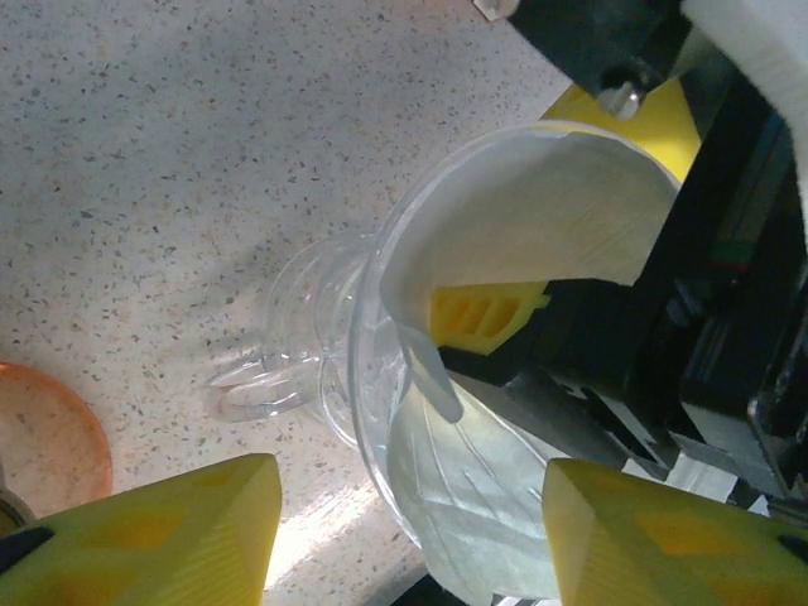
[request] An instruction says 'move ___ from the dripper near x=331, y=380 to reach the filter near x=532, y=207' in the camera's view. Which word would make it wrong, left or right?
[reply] left
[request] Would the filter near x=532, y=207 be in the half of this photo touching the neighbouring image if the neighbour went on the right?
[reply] yes
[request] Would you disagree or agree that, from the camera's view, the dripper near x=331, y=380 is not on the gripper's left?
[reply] disagree
